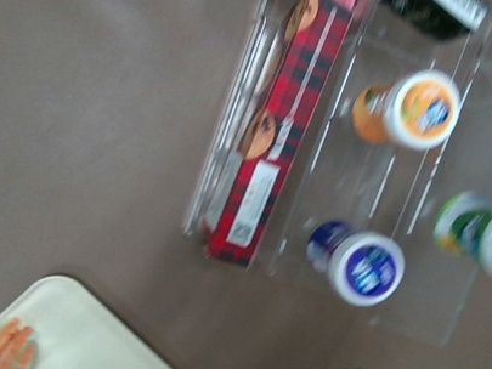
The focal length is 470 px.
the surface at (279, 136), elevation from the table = 11.3 cm
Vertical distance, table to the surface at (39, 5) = 0.0 cm
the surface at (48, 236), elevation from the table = 0.0 cm
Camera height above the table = 50.5 cm
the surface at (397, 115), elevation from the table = 17.3 cm
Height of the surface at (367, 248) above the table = 17.2 cm
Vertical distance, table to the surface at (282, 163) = 11.3 cm
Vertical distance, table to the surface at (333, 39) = 11.3 cm
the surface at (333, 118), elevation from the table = 2.2 cm
